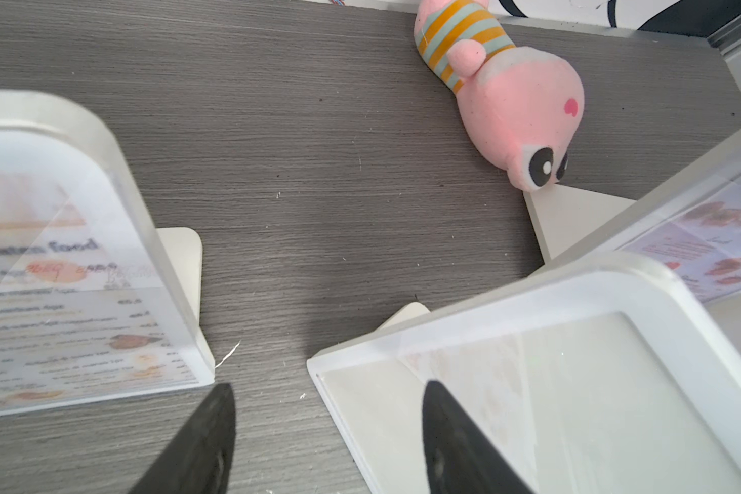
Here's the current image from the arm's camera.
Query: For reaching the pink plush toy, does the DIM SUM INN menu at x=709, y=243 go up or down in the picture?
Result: up
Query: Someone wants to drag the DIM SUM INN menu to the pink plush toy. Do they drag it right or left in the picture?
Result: left
